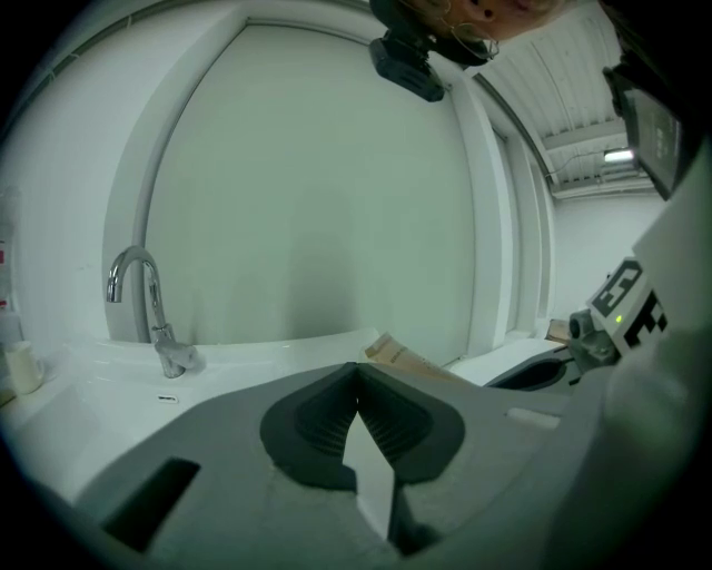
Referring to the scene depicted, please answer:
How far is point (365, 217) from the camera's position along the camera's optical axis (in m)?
0.603

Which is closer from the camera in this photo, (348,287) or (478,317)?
(348,287)

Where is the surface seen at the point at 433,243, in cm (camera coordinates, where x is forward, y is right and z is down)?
(75.8, 36.9, -19.1)

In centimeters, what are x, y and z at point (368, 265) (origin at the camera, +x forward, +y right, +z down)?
(62.2, 4.5, -6.4)

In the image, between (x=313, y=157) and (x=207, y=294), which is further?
(x=313, y=157)

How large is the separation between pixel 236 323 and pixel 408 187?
0.855m

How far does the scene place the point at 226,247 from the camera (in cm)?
42.5

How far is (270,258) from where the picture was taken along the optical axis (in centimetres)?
48.3

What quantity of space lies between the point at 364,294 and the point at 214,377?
512 mm

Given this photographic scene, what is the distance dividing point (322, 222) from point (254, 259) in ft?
0.818

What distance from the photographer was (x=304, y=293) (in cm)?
53.2

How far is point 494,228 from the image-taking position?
0.823 meters

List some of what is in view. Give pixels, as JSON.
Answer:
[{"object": "chrome faucet", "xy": [157, 302]}]

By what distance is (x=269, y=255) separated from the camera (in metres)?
0.481

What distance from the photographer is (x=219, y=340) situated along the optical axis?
0.426 m

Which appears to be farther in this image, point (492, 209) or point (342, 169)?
point (492, 209)

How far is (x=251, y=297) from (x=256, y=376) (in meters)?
0.248

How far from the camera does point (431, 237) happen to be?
2.460ft
